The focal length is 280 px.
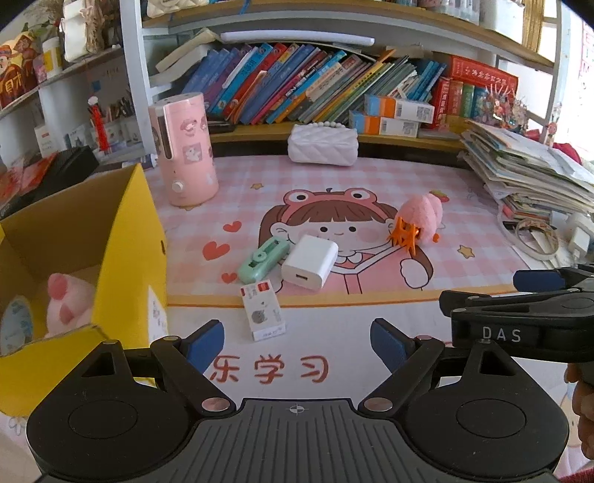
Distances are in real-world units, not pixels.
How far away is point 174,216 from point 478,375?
0.409m

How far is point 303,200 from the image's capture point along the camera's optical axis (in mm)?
403

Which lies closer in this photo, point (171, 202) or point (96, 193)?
point (96, 193)

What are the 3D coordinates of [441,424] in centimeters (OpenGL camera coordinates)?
(3.2, -3.8, -4.8)

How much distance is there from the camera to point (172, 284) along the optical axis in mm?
285

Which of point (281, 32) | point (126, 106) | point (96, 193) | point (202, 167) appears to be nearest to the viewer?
point (96, 193)

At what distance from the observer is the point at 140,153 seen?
0.614 meters

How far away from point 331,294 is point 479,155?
0.391m

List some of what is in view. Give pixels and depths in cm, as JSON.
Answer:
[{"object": "desk mat", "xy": [371, 178], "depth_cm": 46.0}]

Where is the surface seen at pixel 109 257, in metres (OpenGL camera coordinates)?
(-0.122, -0.001, -0.149)

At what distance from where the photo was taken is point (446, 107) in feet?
1.751

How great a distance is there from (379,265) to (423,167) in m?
0.318

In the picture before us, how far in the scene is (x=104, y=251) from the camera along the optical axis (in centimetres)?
29.5

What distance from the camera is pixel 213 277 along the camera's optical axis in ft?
0.961

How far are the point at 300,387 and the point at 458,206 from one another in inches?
14.91

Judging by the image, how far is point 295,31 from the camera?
0.413 metres

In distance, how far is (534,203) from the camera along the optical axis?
1.164 ft

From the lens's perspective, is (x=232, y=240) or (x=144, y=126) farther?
(x=144, y=126)
